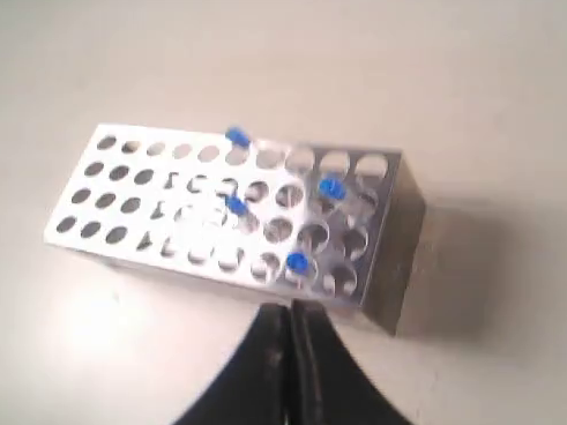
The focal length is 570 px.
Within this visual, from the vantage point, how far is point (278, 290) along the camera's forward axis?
1.176ft

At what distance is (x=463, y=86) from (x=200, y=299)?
0.29 meters

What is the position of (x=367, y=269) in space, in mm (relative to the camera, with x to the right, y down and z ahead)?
(49, 33, 334)

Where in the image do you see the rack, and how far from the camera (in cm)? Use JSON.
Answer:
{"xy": [120, 228], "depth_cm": 44.5}

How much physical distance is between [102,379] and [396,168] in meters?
0.31

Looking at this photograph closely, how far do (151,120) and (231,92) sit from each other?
0.10 meters

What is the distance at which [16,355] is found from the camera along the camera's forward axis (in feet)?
1.80

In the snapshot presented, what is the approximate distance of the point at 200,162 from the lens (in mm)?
439

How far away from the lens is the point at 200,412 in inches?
3.04

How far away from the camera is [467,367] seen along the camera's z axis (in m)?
0.38

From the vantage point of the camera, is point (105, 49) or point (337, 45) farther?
point (105, 49)

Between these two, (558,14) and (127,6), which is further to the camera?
(127,6)

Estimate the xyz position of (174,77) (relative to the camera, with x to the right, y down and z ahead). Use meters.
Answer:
(-0.122, -0.152, 0.639)

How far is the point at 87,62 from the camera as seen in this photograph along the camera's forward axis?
72.1 centimetres

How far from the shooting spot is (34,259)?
598 millimetres

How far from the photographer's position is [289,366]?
96 mm

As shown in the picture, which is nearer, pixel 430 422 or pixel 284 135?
pixel 430 422

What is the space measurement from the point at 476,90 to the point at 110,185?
30.9 cm
